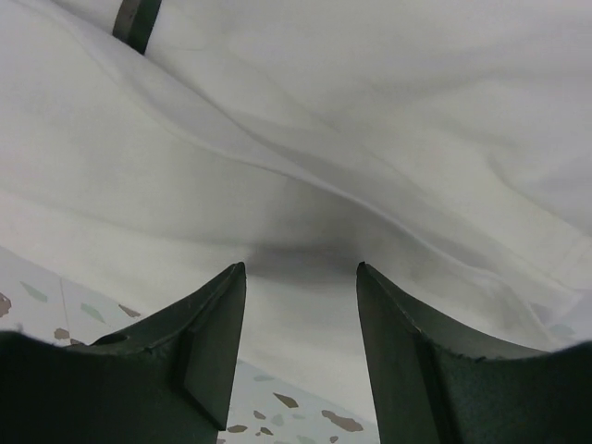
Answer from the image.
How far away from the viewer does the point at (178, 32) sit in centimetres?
11.5
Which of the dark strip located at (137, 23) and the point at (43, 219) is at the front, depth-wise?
dark strip located at (137, 23)
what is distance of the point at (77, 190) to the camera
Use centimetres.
14.5
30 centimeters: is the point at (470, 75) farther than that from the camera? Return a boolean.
false
